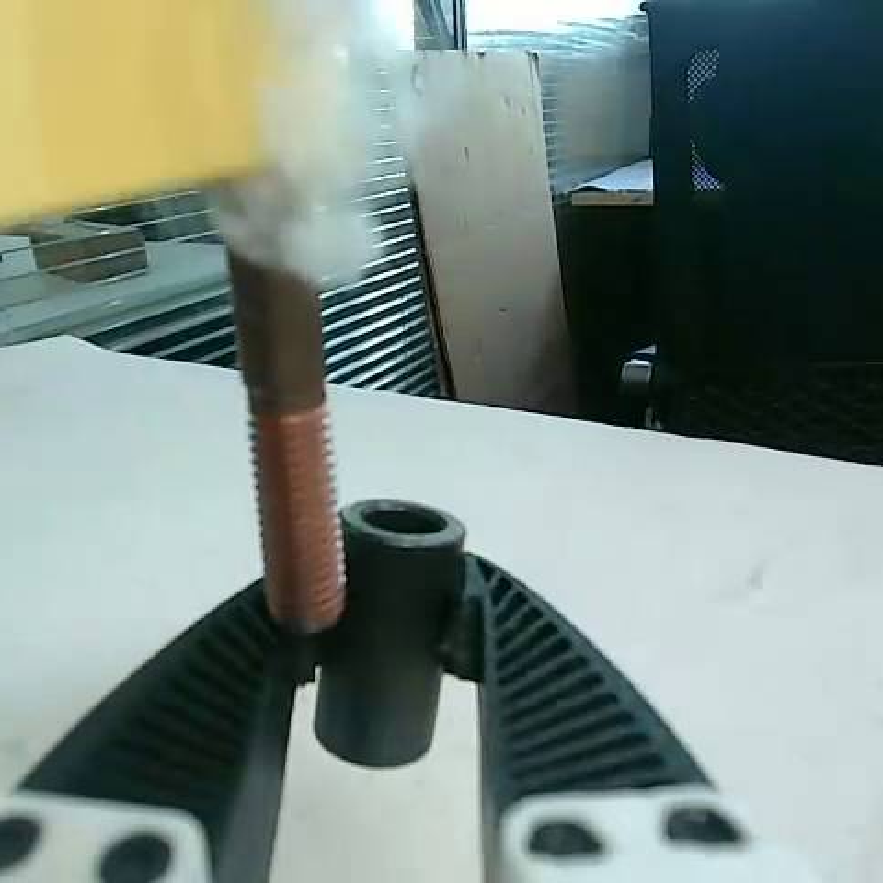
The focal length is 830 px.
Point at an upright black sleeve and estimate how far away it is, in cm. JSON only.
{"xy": [389, 633], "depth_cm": 11.9}
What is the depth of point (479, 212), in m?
1.411
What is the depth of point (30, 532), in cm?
39.6
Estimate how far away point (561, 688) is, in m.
0.097
